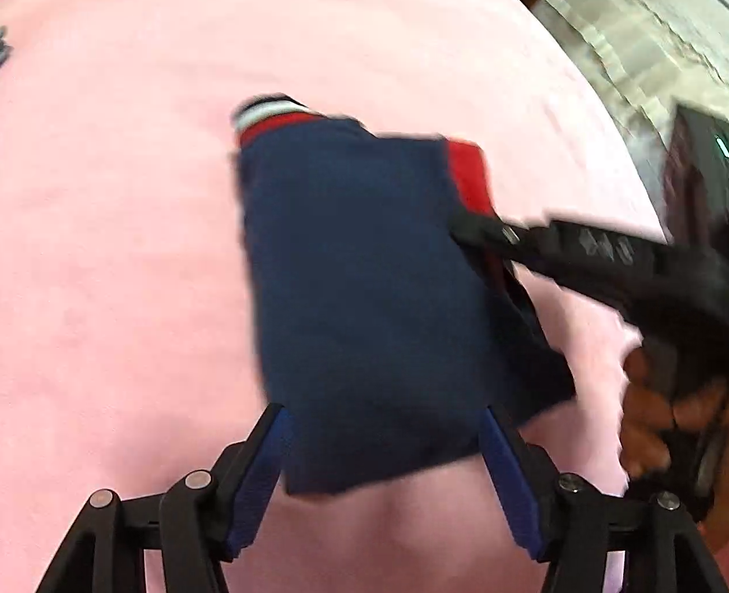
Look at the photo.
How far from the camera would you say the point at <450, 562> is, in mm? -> The depth is 159 mm.
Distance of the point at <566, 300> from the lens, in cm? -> That's 25.2 cm.
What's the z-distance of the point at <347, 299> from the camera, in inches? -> I'd say 6.5 in.
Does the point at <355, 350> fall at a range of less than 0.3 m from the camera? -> yep
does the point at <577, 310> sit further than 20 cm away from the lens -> yep
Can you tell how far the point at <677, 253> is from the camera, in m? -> Its depth is about 0.078 m.
